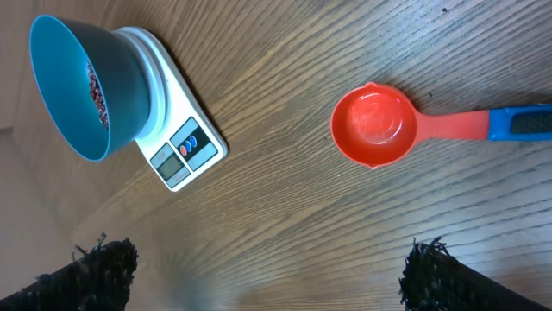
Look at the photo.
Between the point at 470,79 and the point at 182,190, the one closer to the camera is the point at 470,79.
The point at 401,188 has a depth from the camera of 24.9 cm.
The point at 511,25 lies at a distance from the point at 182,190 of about 42.4 cm.
